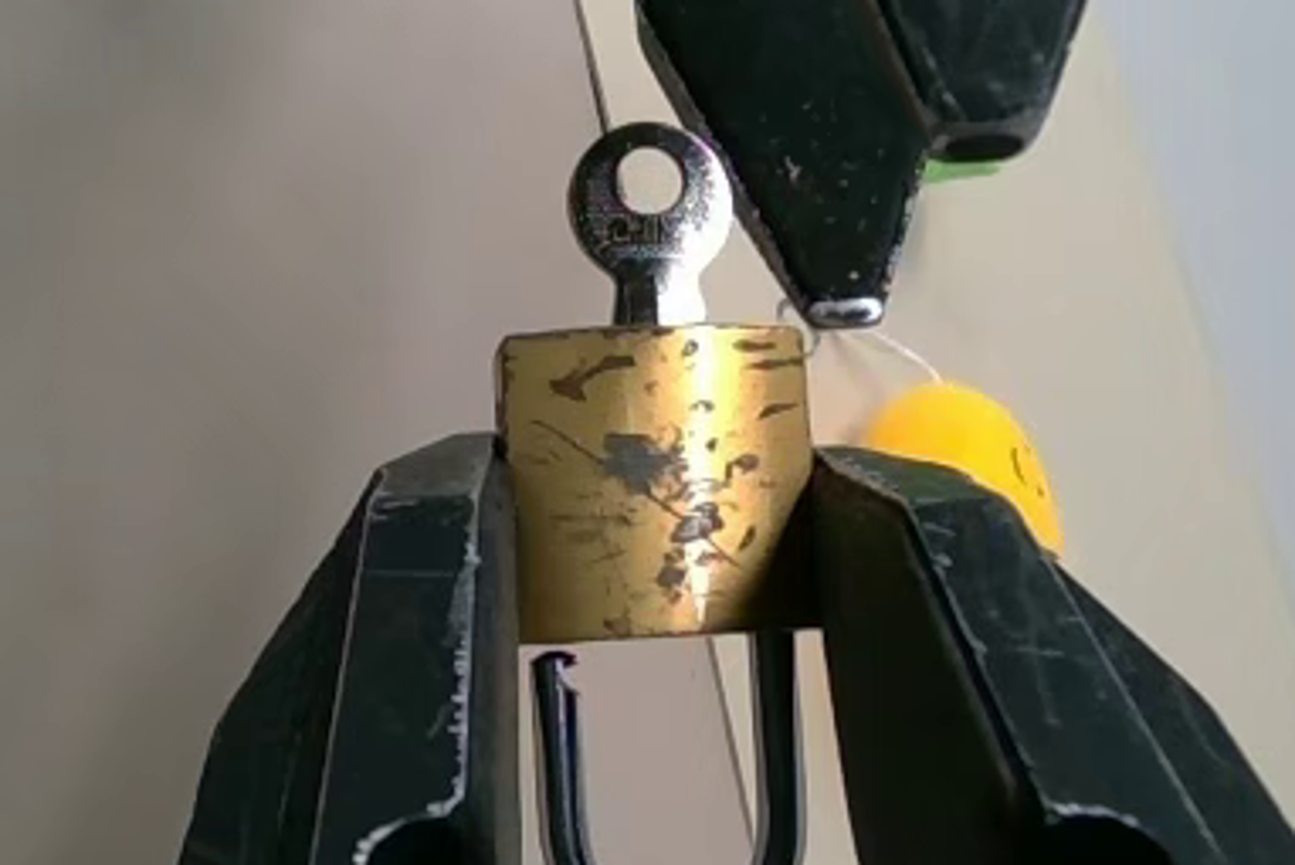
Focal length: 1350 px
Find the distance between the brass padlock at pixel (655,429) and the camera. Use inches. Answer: 4.0 inches
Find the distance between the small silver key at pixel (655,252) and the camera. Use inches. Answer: 4.2 inches
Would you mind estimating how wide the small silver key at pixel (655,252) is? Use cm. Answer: 1.3 centimeters
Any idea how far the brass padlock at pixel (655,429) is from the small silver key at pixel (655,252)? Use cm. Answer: 1.5 centimeters
